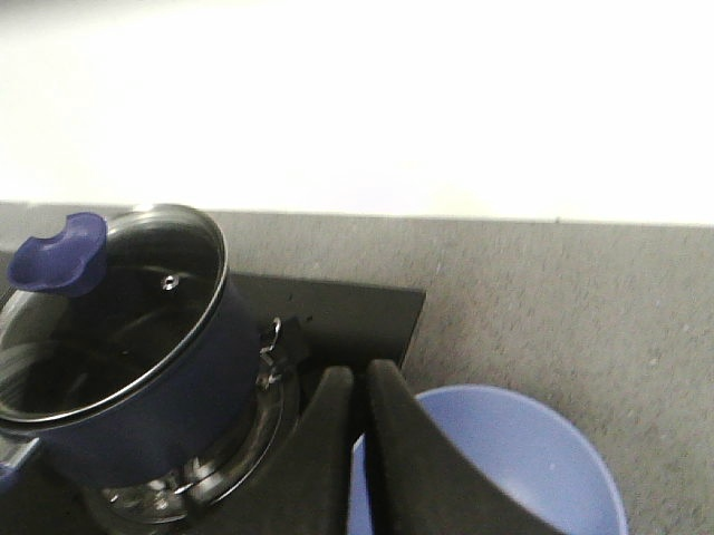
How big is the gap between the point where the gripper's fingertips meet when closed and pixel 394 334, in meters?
0.351

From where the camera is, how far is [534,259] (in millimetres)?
489

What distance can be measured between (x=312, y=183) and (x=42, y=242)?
12.41 inches

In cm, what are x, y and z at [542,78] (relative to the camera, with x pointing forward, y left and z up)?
(44.1, -14.6, 14.2)

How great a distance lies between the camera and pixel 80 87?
62.0 centimetres

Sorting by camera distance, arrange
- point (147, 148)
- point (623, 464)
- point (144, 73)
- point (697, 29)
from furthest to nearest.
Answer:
point (147, 148)
point (144, 73)
point (697, 29)
point (623, 464)

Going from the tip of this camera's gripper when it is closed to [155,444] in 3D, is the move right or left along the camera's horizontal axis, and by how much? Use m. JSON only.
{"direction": "left", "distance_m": 0.122}

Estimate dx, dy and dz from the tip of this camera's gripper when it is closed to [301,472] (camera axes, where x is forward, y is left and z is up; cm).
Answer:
(-4.3, 0.9, 0.3)

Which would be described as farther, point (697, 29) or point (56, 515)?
point (56, 515)

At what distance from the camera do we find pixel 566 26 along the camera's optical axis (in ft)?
1.340

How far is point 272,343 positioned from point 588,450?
23.0 centimetres

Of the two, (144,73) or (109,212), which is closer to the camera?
(144,73)

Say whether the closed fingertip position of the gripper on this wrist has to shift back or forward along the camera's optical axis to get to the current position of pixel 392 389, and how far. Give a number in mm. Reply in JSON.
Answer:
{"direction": "back", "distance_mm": 19}

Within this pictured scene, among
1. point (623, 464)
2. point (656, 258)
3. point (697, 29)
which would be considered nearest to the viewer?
point (623, 464)

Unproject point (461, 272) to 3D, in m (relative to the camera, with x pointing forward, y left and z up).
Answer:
(0.501, -0.092, -0.015)

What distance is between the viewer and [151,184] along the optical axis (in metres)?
0.706

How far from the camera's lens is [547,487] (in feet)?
1.063

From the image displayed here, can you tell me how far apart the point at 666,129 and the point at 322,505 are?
0.466m

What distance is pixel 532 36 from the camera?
42.2 cm

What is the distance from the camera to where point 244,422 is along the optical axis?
16.04 inches

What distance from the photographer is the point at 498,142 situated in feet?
1.626

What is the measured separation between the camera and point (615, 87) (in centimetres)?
42.8

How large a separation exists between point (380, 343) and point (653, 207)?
27.3 centimetres

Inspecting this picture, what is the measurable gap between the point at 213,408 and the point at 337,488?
292mm

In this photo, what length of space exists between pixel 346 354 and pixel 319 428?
38.0cm

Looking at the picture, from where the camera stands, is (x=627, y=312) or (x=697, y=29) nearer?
(x=697, y=29)

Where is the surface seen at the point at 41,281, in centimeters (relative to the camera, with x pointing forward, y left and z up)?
(32.7, 19.0, -1.5)
